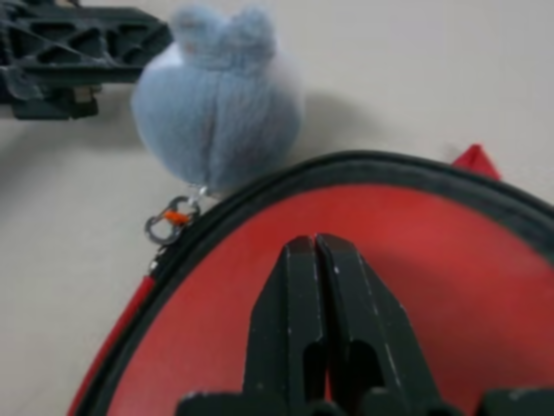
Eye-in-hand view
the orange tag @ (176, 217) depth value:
132 mm
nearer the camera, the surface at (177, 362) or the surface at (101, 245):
the surface at (177, 362)
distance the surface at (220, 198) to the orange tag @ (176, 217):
23 mm
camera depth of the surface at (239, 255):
126 mm
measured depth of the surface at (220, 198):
148 mm
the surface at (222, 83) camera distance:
116 mm
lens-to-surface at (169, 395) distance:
109 mm
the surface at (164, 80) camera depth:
122 mm
